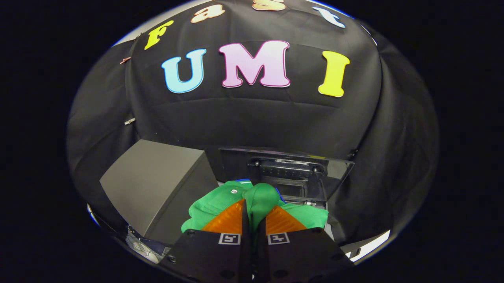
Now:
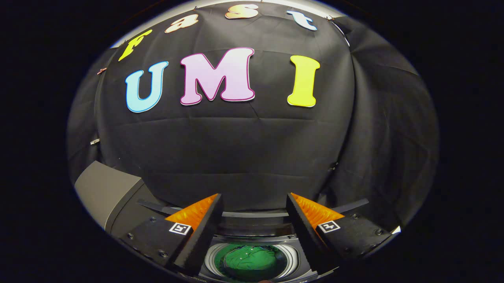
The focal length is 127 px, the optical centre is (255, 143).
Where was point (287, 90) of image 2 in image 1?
[319, 81]
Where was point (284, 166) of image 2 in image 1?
[311, 146]
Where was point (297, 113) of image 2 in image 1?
[326, 101]
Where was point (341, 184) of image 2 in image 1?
[356, 170]
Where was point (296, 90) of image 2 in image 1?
[326, 81]
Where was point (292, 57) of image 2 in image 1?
[324, 52]
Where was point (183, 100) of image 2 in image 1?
[225, 83]
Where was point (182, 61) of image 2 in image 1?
[221, 49]
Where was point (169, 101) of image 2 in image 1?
[211, 84]
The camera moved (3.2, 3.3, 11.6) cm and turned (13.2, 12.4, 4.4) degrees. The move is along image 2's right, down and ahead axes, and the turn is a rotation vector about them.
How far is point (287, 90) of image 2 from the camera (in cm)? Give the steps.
Match in image 1: (319, 81)
Lens distortion: too large to triangulate
Depth ≈ 57.6 cm
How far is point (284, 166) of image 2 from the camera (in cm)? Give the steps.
Match in image 1: (311, 146)
Lens distortion: small
Without the rotation = (311, 146) rotated by (-13.2, -12.4, -4.4) degrees = (283, 172)
Shift in y = 172 − 166 = 6 px, too small to triangulate
Depth ≈ 76.1 cm
